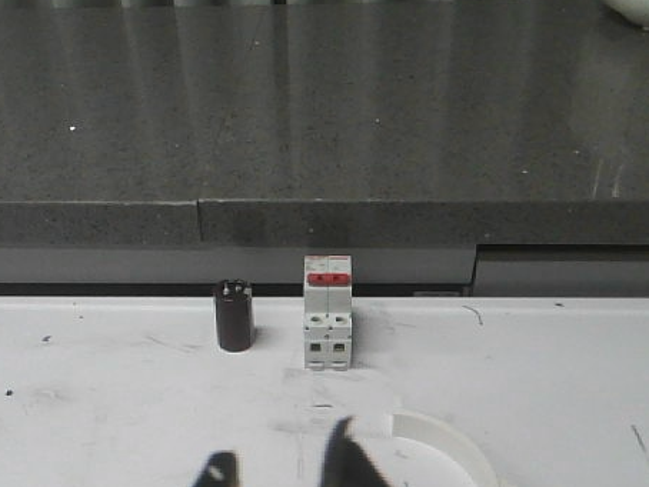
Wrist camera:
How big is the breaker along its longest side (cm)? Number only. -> 8.4
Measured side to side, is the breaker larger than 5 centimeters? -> nope
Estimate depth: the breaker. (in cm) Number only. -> 50.9
